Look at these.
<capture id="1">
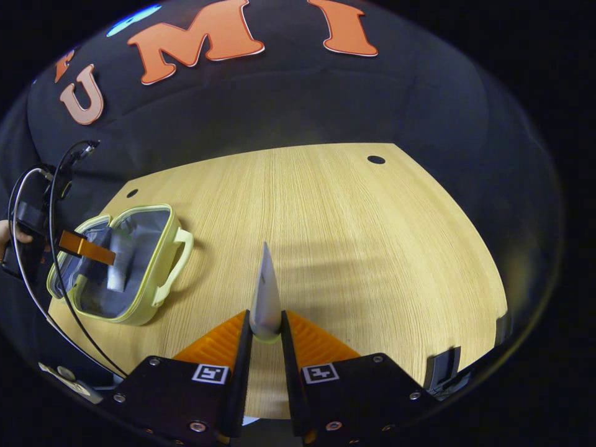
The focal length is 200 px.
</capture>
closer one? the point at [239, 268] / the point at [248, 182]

The point at [239, 268]

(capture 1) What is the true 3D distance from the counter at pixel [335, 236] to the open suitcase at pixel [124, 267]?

Around 0.425 m

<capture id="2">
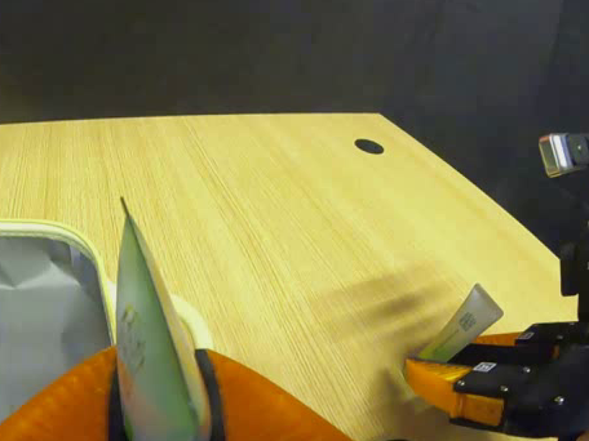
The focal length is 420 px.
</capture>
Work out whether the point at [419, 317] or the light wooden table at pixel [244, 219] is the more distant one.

The light wooden table at pixel [244, 219]

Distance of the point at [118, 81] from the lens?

Around 0.572 m

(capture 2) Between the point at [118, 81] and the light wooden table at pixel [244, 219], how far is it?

Around 0.331 m

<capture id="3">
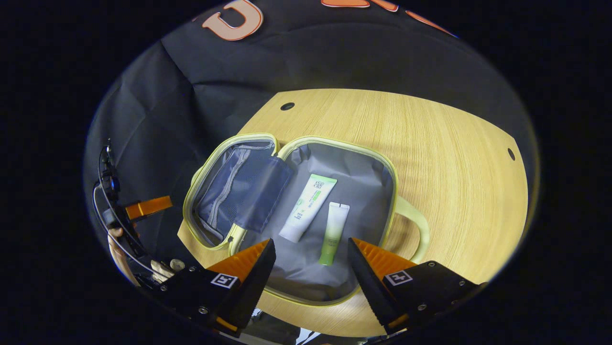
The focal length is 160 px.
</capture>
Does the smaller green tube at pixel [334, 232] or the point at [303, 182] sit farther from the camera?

The point at [303, 182]

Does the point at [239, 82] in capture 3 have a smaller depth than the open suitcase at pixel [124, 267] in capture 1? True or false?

False

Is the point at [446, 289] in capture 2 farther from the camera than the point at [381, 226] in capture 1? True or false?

True

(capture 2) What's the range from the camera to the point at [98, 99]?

Around 0.585 m

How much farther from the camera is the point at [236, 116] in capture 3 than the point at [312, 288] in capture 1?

0.398 m

